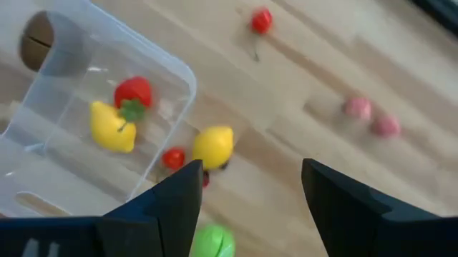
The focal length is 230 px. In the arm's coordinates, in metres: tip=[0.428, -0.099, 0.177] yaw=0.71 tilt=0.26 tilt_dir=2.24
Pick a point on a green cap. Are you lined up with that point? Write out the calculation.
Green cap: pixel (132, 111)
Going straight down, the gripper lands at: (239, 129)
Offset right in the image: about -0.121 m
Offset up in the image: about 0.023 m
Image right, in the arm's axes = (cos(yaw), sin(yaw)) = (cos(0.71), sin(0.71)) = (0.758, 0.652)
Image up, in the arm's axes = (-sin(yaw), cos(yaw)) = (-0.652, 0.758)
Move = offset right * image right + offset up * image up = -0.121 * (0.758, 0.652) + 0.023 * (-0.652, 0.758) = (-0.107, -0.061) m
Target = tip + move = (0.428, -0.099) + (-0.107, -0.061) = (0.321, -0.160) m
Length of the move = sqrt((-0.107)^2 + (-0.061)^2) = 0.123 m
Lined up (within 0.02 m)? 0.123 >= 0.02, so no
